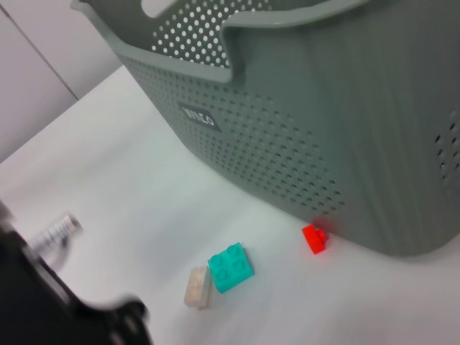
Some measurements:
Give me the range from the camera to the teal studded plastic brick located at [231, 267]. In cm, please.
Close to 34.9 centimeters.
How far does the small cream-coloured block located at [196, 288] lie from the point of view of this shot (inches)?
About 14.0 inches from the camera.
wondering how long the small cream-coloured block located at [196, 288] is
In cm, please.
Maybe 3.5 centimeters.
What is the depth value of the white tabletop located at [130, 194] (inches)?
Around 19.9 inches.
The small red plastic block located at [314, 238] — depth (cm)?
Around 32.8 centimeters.
